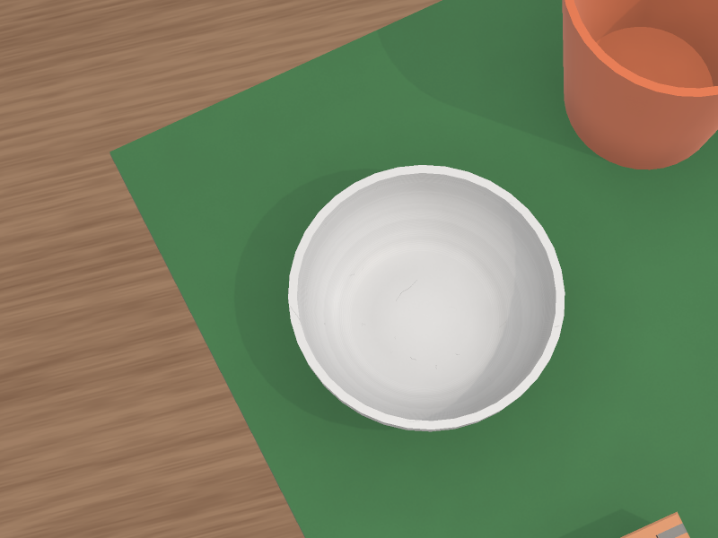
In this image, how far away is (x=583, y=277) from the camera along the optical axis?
865 mm

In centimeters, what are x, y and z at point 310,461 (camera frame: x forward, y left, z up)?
(84.1, 1.7, -6.7)

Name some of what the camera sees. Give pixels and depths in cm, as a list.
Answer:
- bowl (426,298): 85.7 cm

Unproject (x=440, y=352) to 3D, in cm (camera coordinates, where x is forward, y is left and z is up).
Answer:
(85.1, -2.9, -2.9)

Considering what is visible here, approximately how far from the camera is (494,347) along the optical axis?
2.789 feet

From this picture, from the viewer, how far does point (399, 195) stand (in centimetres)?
85.1

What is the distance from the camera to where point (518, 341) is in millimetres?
846

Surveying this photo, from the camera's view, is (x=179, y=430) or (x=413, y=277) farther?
(x=179, y=430)

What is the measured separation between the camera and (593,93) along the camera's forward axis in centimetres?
81.9

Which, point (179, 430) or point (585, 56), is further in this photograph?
point (179, 430)

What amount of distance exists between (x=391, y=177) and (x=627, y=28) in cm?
11.6

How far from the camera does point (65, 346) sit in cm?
164.9

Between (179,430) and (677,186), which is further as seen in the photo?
(179,430)

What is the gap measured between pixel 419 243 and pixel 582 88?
83 mm

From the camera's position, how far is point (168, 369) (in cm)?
164.6

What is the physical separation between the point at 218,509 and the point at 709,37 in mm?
812

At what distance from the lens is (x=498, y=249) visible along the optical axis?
85.5cm

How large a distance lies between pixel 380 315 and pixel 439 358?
0.084 feet
